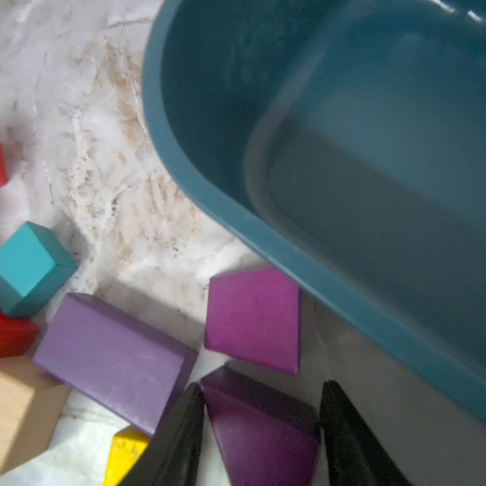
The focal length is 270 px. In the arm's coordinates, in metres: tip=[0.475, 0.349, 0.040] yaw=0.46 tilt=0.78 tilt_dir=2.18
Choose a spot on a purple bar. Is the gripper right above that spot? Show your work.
Purple bar: pixel (265, 426)
Where the gripper would land: (265, 396)
Error right in the picture ≈ 0.001 m
Error up in the picture ≈ -0.007 m
Picture right, in the arm's axes = (cos(yaw), sin(yaw)) = (cos(0.46), sin(0.46)) = (0.896, 0.444)
Picture up, in the arm's axes = (-sin(yaw), cos(yaw)) = (-0.444, 0.896)
Move = error right * picture right + error up * picture up = 0.001 * (0.896, 0.444) + (-0.007) * (-0.444, 0.896) = (0.004, -0.006) m
Goal = tip + move = (0.475, 0.349) + (0.004, -0.006) = (0.479, 0.343) m
Distance to move = sqrt(0.004^2 + (-0.006)^2) = 0.007 m
Lined up (within 0.02 m)? 0.007 < 0.02, so yes
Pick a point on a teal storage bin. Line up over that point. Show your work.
Teal storage bin: pixel (421, 147)
Where the gripper would land: (265, 396)
Error right in the picture ≈ 0.069 m
Error up in the picture ≈ 0.094 m
Picture right, in the arm's axes = (cos(yaw), sin(yaw)) = (cos(0.46), sin(0.46)) = (0.896, 0.444)
Picture up, in the arm's axes = (-sin(yaw), cos(yaw)) = (-0.444, 0.896)
Move = error right * picture right + error up * picture up = 0.069 * (0.896, 0.444) + 0.094 * (-0.444, 0.896) = (0.020, 0.115) m
Goal = tip + move = (0.475, 0.349) + (0.020, 0.115) = (0.495, 0.464) m
Distance to move = sqrt(0.020^2 + 0.115^2) = 0.117 m
Lined up to begin with (within 0.02 m)? 0.117 >= 0.02, so no
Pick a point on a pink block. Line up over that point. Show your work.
Pink block: pixel (254, 306)
Where the gripper would land: (265, 396)
Error right in the picture ≈ -0.002 m
Error up in the picture ≈ 0.028 m
Picture right, in the arm's axes = (cos(yaw), sin(yaw)) = (cos(0.46), sin(0.46)) = (0.896, 0.444)
Picture up, in the arm's axes = (-sin(yaw), cos(yaw)) = (-0.444, 0.896)
Move = error right * picture right + error up * picture up = -0.002 * (0.896, 0.444) + 0.028 * (-0.444, 0.896) = (-0.014, 0.024) m
Goal = tip + move = (0.475, 0.349) + (-0.014, 0.024) = (0.461, 0.373) m
Distance to move = sqrt((-0.014)^2 + 0.024^2) = 0.028 m
Lined up to begin with (within 0.02 m)? 0.028 >= 0.02, so no
